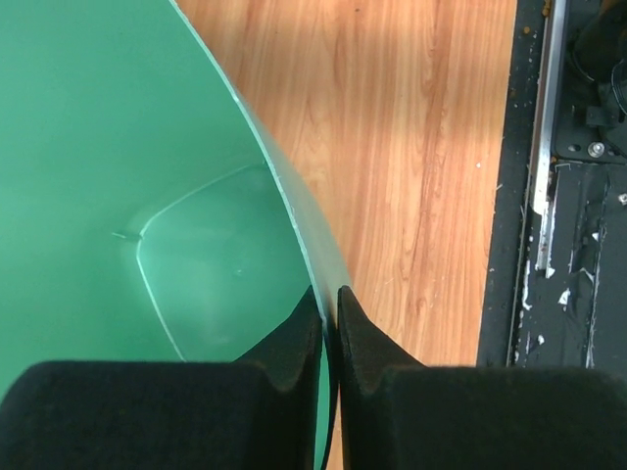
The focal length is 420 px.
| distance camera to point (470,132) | 0.393 m |
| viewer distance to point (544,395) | 0.032 m |
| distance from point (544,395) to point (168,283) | 0.292 m |
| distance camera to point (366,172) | 0.403 m |
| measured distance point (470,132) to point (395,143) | 0.071 m |
